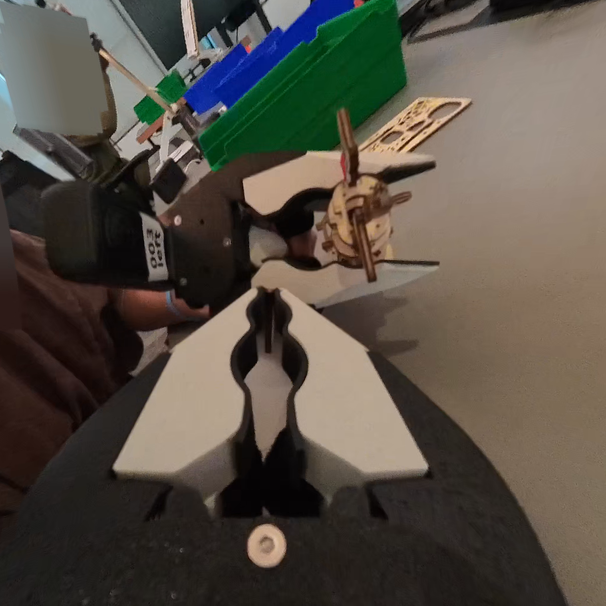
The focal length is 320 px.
Q: How far does point (182, 42) lie from the point of view of this shot in millimeters? Answer in a sentence.
A: The estimated depth of point (182, 42) from the camera is 3100 millimeters.
Q: Which is closer: point (452, 41), point (584, 551)? Answer in a sentence.
A: Between point (452, 41) and point (584, 551), the one that comes first in depth is point (584, 551).
Q: Point (219, 164) or point (194, 305), which one's closer? Answer in a sentence.
A: Measured from the camera, the closer of point (194, 305) and point (219, 164) is point (194, 305).
Q: Depth estimate for point (153, 226), please. [millimeters] Answer in a sentence.
A: The image puts point (153, 226) at a depth of 194 millimeters.
Q: From where this photo was taken, how far away is point (457, 34) in millimeters? Answer in a sentence.
A: The image puts point (457, 34) at a depth of 523 millimeters.
